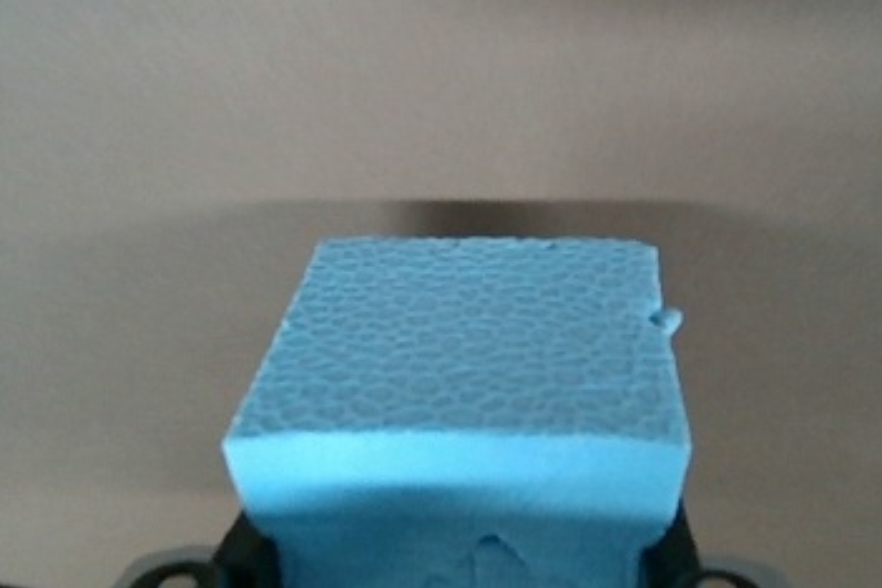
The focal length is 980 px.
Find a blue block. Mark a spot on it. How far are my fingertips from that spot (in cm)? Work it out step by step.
Where the fingertips would meet: pixel (471, 544), depth ~ 16.4 cm
Blue block: pixel (456, 448), depth ~ 13.4 cm
Ahead = object depth - fingertip depth = 13.4 - 16.4 = -3.0 cm
Right of the fingertips ~ 0.0 cm
Down from the fingertips ~ -2.5 cm
Total distance = sqrt(ahead**2 + right**2 + down**2) = sqrt((-3.0)**2 + 0.0**2 + (-2.5)**2) = 3.9 cm
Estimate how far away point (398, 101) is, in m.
0.190
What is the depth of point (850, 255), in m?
0.199
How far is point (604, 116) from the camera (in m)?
0.191
